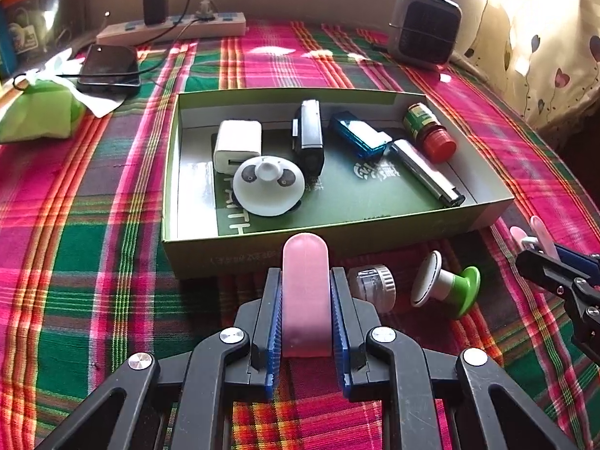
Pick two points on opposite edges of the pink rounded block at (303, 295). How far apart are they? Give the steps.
Physical size ≈ 1.7 cm
Edges: (282, 295), (329, 295)
Size in pixels = 329 − 282 = 47 px
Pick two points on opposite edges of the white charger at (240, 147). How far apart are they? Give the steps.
Physical size ≈ 3.2 cm
Edges: (215, 146), (260, 148)
Size in pixels = √((260 − 215)² + (148 − 146)²) = 45 px
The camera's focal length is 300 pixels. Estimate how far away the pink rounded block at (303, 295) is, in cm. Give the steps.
Distance from the camera = focal length × physical size / size in pixels = 300 × 1.7 / 47 = 10.9 cm
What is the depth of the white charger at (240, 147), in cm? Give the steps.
Distance from the camera = focal length × physical size / size in pixels = 300 × 3.2 / 45 = 21.3 cm
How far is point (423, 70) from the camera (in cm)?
45.1
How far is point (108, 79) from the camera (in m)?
0.251
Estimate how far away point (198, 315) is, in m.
0.144
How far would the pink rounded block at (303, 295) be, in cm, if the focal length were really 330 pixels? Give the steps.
Distance from the camera = focal length × physical size / size in pixels = 330 × 1.7 / 47 = 11.9 cm
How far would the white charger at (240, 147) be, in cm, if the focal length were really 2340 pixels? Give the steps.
Distance from the camera = focal length × physical size / size in pixels = 2340 × 3.2 / 45 = 166.4 cm
